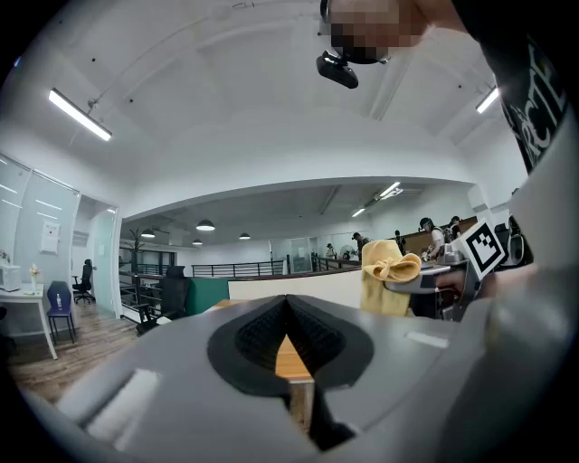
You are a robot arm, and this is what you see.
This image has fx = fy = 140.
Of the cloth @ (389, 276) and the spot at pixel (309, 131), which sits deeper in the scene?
the spot at pixel (309, 131)
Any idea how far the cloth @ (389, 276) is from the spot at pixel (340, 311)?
approximately 14.4 centimeters
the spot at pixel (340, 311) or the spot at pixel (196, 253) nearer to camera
the spot at pixel (340, 311)
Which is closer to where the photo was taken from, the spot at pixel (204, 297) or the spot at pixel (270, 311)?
the spot at pixel (270, 311)
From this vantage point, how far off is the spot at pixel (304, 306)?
approximately 8.8 centimeters
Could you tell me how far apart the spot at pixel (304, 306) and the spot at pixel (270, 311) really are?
approximately 2.4 centimeters
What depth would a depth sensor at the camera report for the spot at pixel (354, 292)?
approximately 138.1 centimeters
